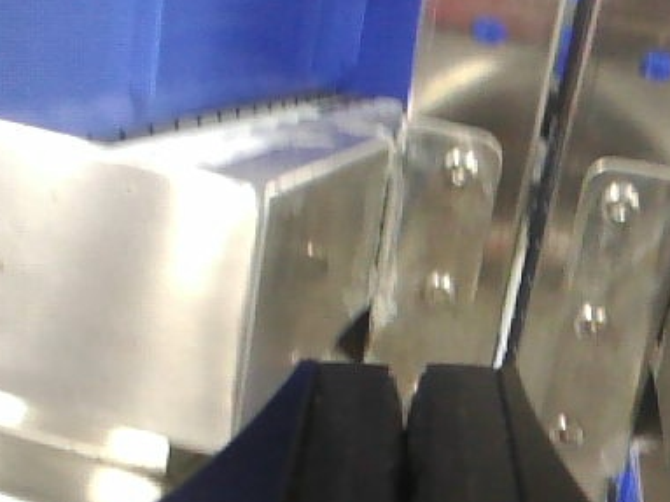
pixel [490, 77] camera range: 31.0 centimeters
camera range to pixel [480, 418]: 9.8 centimeters
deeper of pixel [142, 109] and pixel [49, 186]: pixel [142, 109]
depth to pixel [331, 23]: 58.6 centimeters
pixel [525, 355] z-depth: 33.5 centimeters
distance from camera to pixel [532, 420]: 10.0 centimeters
